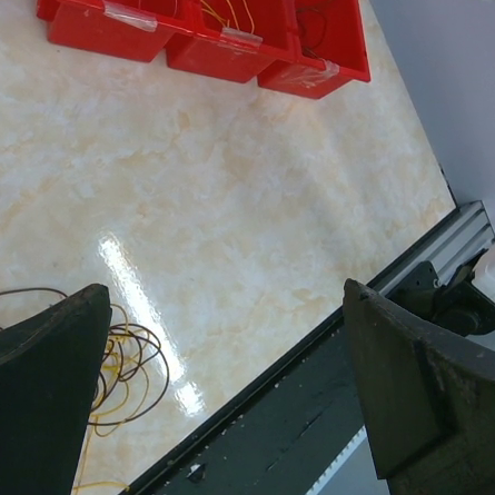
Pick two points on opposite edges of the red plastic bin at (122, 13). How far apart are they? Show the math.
Physical size: about 13.5 cm
Edge pixels: (38, 16), (187, 16)
Size in pixels = 187 - 38 = 149 px
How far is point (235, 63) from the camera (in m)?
0.458
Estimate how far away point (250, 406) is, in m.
0.446
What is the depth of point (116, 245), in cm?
39.9
